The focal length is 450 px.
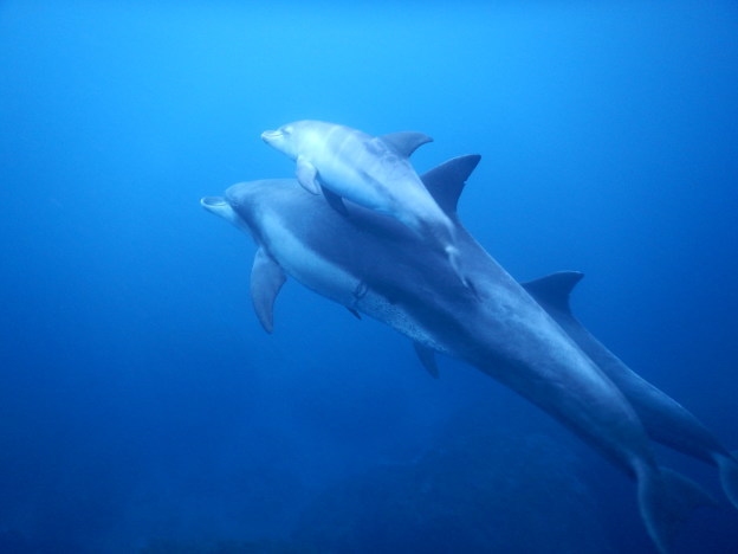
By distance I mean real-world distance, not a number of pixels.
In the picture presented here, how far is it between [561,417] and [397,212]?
7.59 ft

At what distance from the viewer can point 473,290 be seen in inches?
146

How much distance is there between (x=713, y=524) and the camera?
999 cm

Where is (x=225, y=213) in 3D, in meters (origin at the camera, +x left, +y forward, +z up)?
(2.20, 6.81, 0.97)

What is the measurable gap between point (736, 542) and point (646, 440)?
901cm

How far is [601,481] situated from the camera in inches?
443

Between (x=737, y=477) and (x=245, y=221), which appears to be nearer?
(x=737, y=477)

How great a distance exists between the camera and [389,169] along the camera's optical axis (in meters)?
3.61

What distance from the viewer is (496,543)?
31.9ft

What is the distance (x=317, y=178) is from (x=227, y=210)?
3032 mm

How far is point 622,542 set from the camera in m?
9.71

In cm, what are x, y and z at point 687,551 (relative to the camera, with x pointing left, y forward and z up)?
(-687, 965, -590)

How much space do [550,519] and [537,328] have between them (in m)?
8.25

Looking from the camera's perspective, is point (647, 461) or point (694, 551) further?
point (694, 551)

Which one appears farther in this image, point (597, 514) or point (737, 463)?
point (597, 514)

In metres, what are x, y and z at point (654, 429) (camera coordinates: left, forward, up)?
(-3.01, 4.71, -1.60)

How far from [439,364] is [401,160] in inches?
508

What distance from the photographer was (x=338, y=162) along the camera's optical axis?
3.89 metres

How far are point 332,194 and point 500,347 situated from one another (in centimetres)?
212

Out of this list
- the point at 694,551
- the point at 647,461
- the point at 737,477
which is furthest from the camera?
the point at 694,551

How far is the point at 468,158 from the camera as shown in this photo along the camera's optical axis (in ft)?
13.8

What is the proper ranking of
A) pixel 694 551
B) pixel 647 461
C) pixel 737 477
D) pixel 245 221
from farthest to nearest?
pixel 694 551 → pixel 245 221 → pixel 737 477 → pixel 647 461

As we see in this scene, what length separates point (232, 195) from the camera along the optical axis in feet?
20.8
